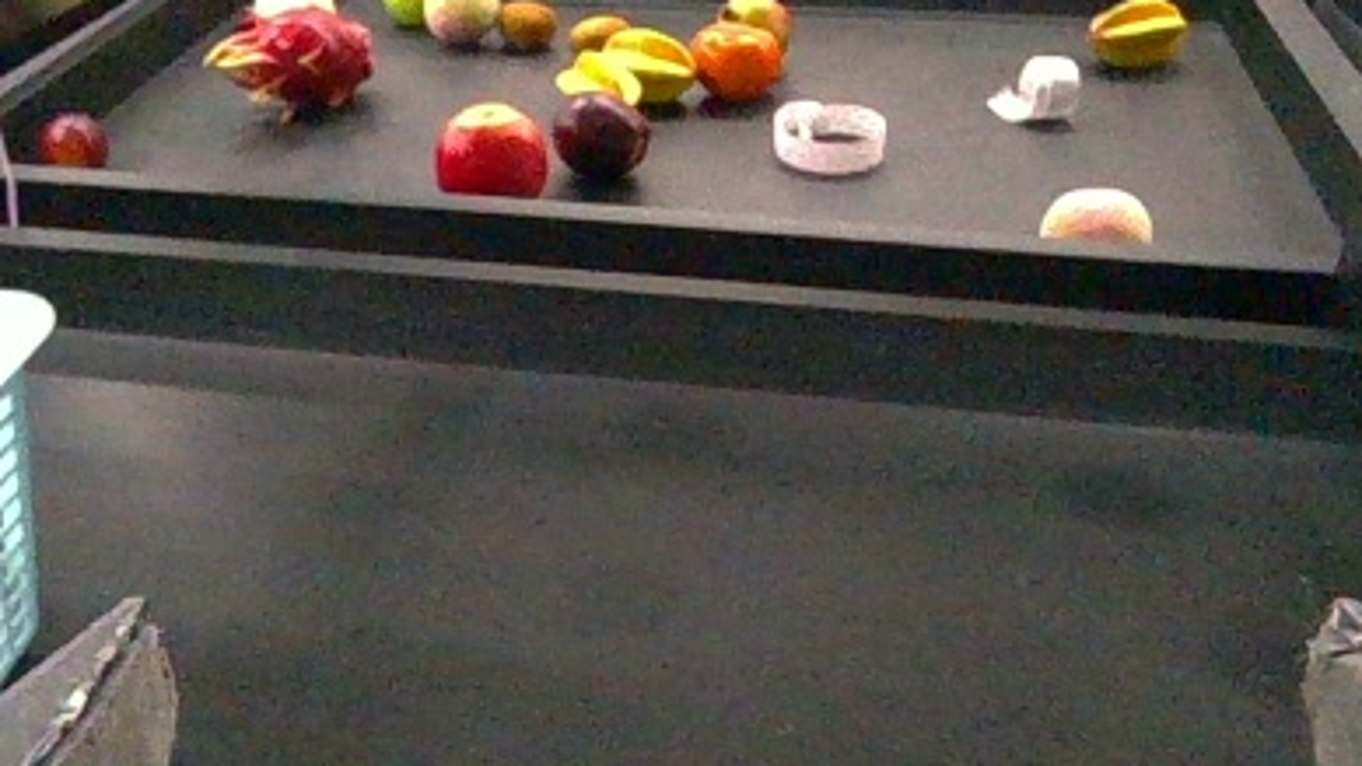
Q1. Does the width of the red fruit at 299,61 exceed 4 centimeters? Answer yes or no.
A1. yes

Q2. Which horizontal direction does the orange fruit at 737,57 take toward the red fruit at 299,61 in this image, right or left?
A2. left

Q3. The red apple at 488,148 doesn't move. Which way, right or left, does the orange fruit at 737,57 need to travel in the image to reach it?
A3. left

